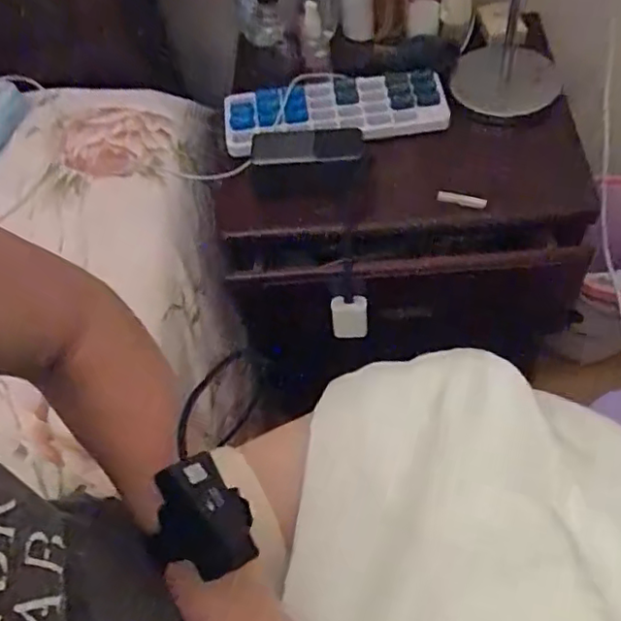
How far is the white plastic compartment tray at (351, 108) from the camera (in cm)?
77.8
